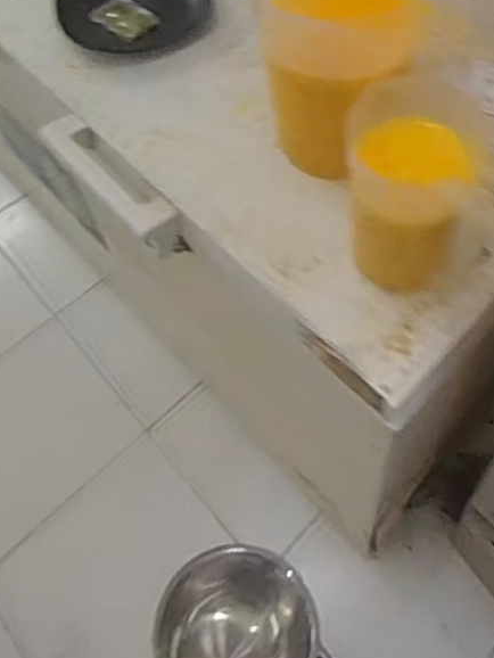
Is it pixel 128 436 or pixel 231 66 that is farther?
pixel 128 436

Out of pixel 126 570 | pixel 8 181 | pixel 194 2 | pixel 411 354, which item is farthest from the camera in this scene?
pixel 8 181

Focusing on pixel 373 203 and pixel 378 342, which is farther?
pixel 378 342

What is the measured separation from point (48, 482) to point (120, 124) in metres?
1.261

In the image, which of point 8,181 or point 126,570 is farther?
point 8,181

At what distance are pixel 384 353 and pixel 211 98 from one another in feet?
1.555

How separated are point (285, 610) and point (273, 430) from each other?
3.057 ft

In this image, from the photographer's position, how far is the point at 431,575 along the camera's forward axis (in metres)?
1.587

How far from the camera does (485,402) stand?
4.989ft

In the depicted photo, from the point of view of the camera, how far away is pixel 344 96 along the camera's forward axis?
669mm

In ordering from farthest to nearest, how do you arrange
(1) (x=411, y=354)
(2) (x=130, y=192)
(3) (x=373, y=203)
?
(2) (x=130, y=192) → (1) (x=411, y=354) → (3) (x=373, y=203)

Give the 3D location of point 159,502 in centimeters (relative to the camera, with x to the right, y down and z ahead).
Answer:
(-20.6, 41.4, 187.3)

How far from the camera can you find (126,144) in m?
0.958

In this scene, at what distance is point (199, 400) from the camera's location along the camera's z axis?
1899 millimetres

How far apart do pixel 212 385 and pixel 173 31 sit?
1040 millimetres

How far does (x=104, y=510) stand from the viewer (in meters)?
1.912

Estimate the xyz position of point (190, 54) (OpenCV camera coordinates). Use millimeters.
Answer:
(-97, -448, 1026)

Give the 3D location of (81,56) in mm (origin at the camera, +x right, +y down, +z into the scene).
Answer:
(-276, -451, 1061)

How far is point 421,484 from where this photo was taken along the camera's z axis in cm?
159.0

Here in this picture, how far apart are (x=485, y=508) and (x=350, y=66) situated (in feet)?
2.903

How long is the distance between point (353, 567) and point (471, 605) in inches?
10.57

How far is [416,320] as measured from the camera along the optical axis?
762 millimetres

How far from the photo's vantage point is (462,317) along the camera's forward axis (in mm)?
759
